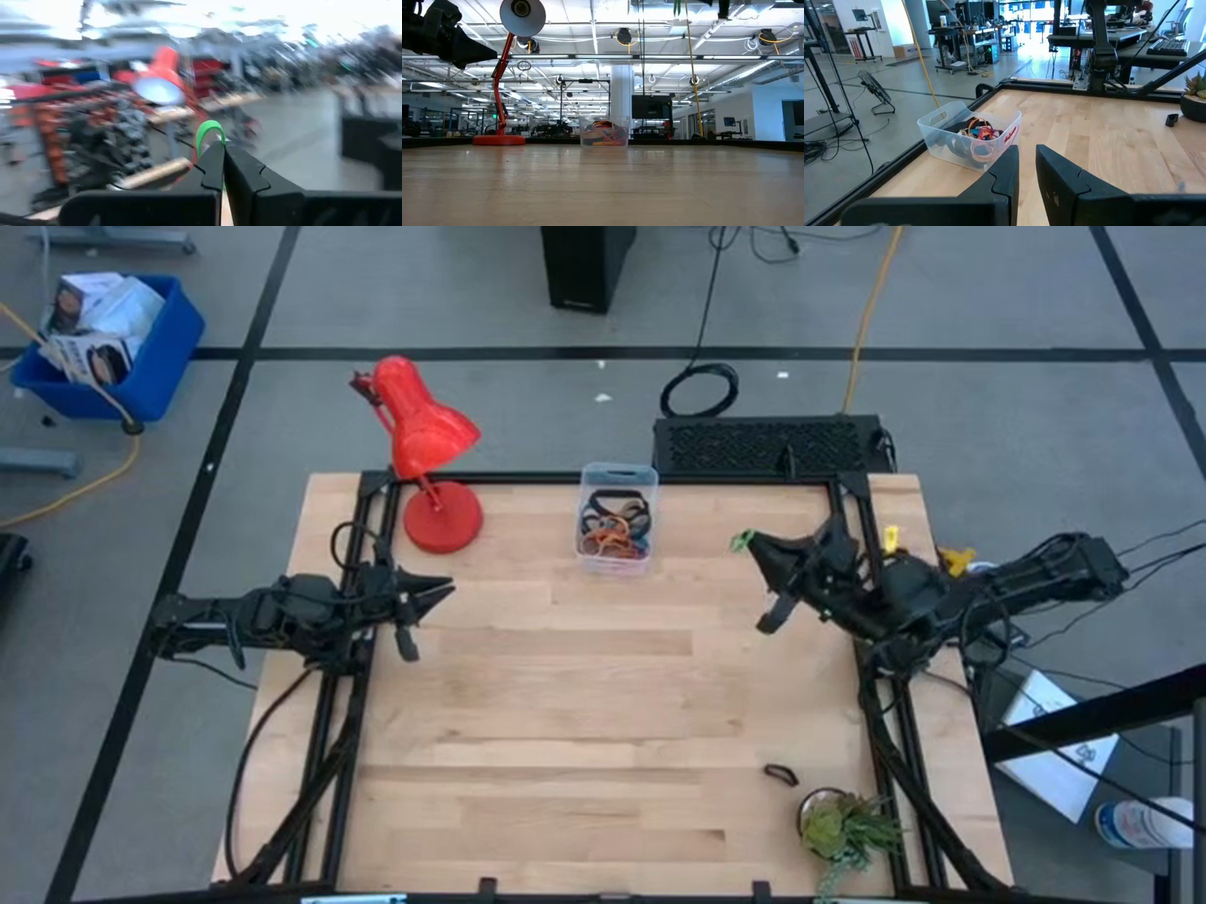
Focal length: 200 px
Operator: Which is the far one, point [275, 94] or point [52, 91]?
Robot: Point [275, 94]
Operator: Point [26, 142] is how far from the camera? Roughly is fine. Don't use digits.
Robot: Two hundred twenty-two centimetres
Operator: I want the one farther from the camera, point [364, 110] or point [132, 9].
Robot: Point [132, 9]
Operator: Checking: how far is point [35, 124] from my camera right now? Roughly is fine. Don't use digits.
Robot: Two hundred four centimetres
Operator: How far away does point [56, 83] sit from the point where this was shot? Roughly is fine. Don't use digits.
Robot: Three hundred fifty centimetres
